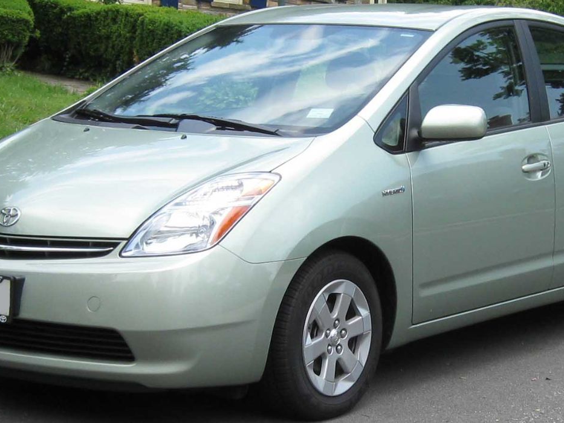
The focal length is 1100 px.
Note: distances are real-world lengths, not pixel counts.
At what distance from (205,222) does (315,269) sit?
493 millimetres

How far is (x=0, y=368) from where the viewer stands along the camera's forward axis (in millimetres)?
4073

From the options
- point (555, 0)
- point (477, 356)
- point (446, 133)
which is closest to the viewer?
point (446, 133)

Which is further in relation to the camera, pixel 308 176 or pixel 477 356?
pixel 477 356

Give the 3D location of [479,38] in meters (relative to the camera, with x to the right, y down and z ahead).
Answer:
(0.95, -0.83, 5.30)

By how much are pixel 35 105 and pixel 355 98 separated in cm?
857

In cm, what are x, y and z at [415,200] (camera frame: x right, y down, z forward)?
(56, -5, 458)

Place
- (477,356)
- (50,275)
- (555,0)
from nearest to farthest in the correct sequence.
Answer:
(50,275)
(477,356)
(555,0)

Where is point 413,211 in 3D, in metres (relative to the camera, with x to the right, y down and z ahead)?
(0.55, 0.00, 4.57)

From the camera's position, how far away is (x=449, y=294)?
485 cm

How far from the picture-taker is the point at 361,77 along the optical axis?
16.0 feet

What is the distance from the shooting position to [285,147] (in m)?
4.33

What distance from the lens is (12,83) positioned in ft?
48.1

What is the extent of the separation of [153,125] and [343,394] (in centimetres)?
143

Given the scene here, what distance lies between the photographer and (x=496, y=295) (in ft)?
16.8

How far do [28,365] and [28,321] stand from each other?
168mm

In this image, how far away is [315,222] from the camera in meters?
4.11

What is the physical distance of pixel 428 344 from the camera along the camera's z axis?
5695 millimetres

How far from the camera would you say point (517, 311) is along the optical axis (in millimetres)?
5341

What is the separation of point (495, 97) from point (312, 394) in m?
1.85

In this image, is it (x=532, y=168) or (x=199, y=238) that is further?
(x=532, y=168)

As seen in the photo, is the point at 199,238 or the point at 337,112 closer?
the point at 199,238

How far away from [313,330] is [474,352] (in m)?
1.57
